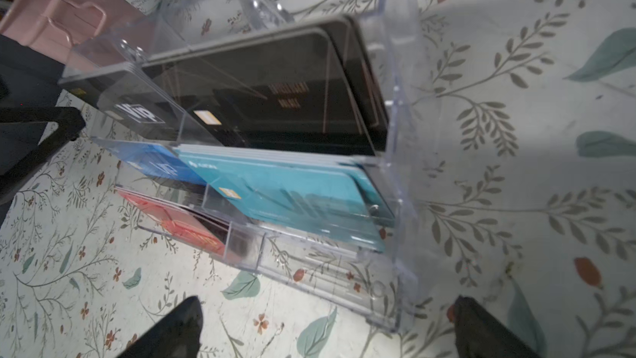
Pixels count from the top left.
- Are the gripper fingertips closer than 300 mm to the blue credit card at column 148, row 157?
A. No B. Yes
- B
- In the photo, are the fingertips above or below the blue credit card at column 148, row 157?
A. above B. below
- B
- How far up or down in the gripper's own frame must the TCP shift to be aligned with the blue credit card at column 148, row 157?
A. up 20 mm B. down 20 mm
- A
